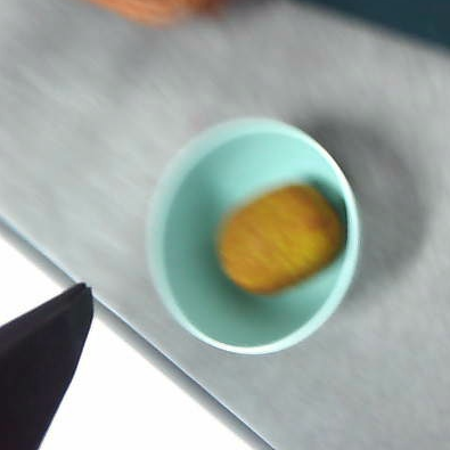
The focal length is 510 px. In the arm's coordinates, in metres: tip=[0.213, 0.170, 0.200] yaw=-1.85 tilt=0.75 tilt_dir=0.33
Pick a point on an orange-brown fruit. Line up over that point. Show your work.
Orange-brown fruit: pixel (286, 234)
Spot straight below the gripper: (436, 297)
Error right in the image ≈ -0.066 m
Error up in the image ≈ 0.031 m
Image right, in the arm's axes = (cos(yaw), sin(yaw)) = (cos(-1.85), sin(-1.85)) = (-0.276, -0.961)
Image up, in the arm's axes = (-sin(yaw), cos(yaw)) = (0.961, -0.276)
Move = error right * image right + error up * image up = -0.066 * (-0.276, -0.961) + 0.031 * (0.961, -0.276) = (0.048, 0.055) m
Goal = tip + move = (0.213, 0.170) + (0.048, 0.055) = (0.261, 0.225) m
Length of the move = sqrt(0.048^2 + 0.055^2) = 0.073 m
Lined up already (within 0.02 m)? 0.073 >= 0.02, so no
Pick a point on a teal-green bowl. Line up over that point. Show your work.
Teal-green bowl: pixel (243, 158)
Spot straight below the gripper: (436, 297)
Error right in the image ≈ -0.098 m
Error up in the image ≈ 0.077 m
Image right, in the arm's axes = (cos(yaw), sin(yaw)) = (cos(-1.85), sin(-1.85)) = (-0.276, -0.961)
Image up, in the arm's axes = (-sin(yaw), cos(yaw)) = (0.961, -0.276)
Move = error right * image right + error up * image up = -0.098 * (-0.276, -0.961) + 0.077 * (0.961, -0.276) = (0.101, 0.073) m
Goal = tip + move = (0.213, 0.170) + (0.101, 0.073) = (0.314, 0.243) m
Length of the move = sqrt(0.101^2 + 0.073^2) = 0.125 m
Lined up already (within 0.02 m)? 0.125 >= 0.02, so no
